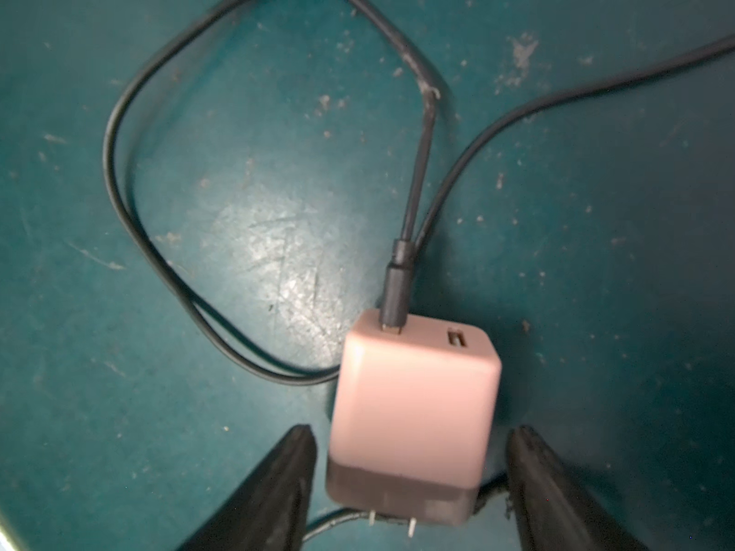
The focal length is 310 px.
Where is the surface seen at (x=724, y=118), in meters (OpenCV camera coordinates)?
(0.103, -0.042, 0.076)

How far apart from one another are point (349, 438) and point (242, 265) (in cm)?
6.5

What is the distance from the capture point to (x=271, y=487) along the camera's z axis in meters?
0.07

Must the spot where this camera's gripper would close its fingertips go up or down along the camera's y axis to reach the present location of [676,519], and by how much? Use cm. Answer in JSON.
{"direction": "down", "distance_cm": 2.7}

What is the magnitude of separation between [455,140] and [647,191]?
0.194ft

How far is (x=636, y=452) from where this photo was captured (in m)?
0.09

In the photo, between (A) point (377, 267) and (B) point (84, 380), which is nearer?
(A) point (377, 267)

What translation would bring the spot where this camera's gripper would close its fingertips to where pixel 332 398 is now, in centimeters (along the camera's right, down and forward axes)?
(-2.4, -0.8, 1.7)

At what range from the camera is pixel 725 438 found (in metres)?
0.09

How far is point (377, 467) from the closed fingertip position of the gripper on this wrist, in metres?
0.02

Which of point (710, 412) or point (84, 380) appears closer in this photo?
point (710, 412)

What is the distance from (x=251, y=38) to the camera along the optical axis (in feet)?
0.34

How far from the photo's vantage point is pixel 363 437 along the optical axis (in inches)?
3.14

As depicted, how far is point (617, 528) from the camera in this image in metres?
0.06

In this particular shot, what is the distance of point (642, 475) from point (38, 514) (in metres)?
0.23

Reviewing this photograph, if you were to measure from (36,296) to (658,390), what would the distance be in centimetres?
22.1

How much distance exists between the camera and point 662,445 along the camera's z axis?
0.09 meters

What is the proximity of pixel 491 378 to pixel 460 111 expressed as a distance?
0.07 m

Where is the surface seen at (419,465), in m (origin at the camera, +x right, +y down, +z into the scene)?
(0.014, 0.045, 0.078)

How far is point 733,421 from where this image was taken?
85mm

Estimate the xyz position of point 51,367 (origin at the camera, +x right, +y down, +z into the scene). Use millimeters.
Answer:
(-119, 33, 134)

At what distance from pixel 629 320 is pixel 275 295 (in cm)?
11.5

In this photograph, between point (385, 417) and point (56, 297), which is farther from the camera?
point (56, 297)

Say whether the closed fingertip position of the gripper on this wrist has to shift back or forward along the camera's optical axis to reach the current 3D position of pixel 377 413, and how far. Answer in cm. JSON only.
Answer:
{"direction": "back", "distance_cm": 1.7}

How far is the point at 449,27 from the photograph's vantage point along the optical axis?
8.9 cm
